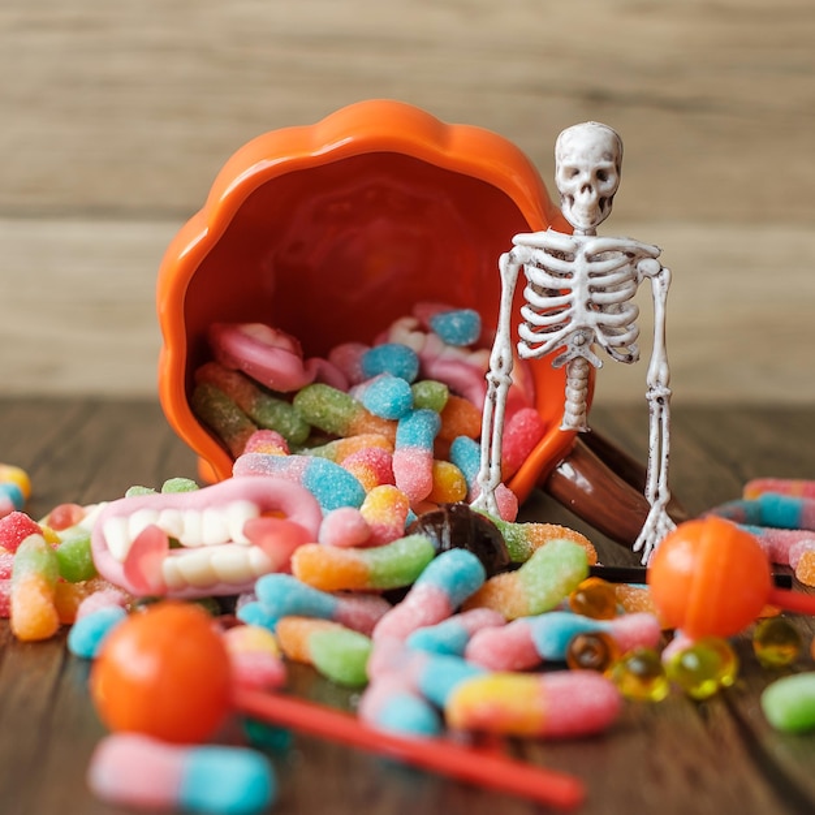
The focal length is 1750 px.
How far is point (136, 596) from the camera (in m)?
0.39
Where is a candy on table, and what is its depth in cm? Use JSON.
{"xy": [553, 637], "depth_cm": 36.5}
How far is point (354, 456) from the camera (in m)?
0.45
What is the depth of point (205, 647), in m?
0.33
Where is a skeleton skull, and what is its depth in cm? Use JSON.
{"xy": [587, 173], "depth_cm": 41.3}
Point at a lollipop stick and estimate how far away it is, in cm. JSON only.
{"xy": [415, 749], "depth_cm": 31.8}
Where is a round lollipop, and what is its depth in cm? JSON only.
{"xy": [199, 695], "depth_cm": 32.2}
